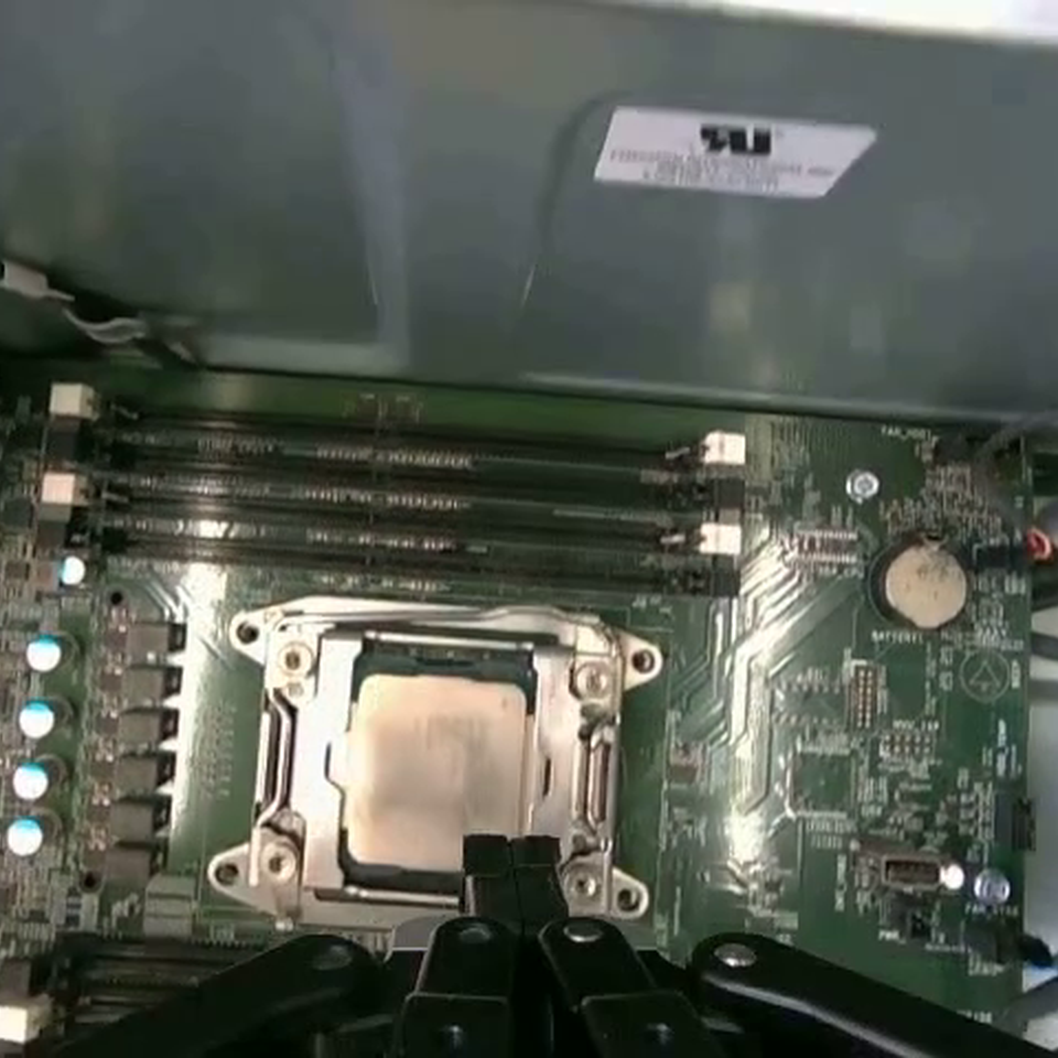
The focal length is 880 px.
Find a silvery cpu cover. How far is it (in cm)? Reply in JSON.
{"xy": [294, 750], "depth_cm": 20.0}
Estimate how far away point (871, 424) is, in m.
0.21
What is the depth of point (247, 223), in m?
0.14
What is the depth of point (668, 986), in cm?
10.9
